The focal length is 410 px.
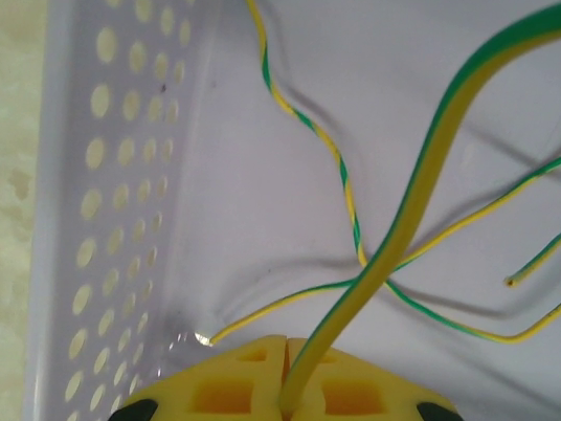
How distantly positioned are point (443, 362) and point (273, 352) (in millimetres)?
133

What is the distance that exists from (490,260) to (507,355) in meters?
0.045

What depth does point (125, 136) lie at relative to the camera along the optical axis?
12.8cm

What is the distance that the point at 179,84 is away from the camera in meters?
0.156

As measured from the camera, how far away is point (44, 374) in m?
0.116

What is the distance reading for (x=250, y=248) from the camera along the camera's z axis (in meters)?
0.183

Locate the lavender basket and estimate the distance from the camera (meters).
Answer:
[92, 162], 0.115 meters

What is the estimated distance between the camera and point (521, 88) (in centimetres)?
16.1

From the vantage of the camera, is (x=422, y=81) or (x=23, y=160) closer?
(x=422, y=81)

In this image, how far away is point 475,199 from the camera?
0.558 ft

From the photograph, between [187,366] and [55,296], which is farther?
[187,366]

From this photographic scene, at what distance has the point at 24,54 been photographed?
0.181m

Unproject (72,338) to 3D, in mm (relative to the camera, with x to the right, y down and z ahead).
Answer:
(-63, 39, 125)

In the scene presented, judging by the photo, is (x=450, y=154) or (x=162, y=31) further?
(x=450, y=154)

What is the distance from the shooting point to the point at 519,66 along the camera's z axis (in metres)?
0.159

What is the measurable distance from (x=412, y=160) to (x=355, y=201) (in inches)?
1.14

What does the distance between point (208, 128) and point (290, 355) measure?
11.8 cm

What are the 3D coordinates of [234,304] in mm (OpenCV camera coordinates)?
(-21, 43, 189)
